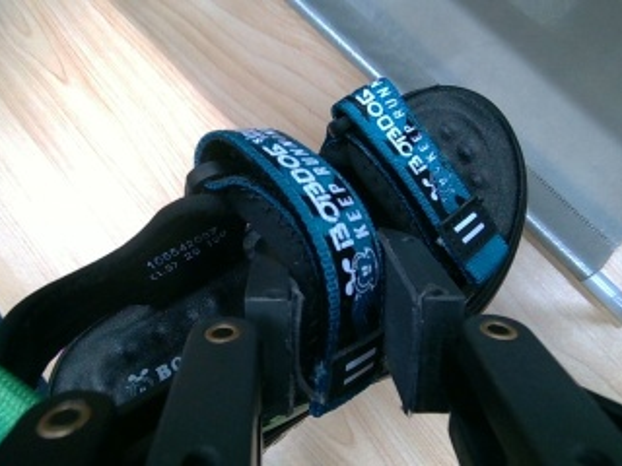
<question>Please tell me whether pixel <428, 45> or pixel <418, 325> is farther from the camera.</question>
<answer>Pixel <428, 45></answer>
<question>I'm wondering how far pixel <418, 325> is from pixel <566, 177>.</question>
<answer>Around 0.233 metres</answer>
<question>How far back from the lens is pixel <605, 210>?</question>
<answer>Around 0.252 metres</answer>
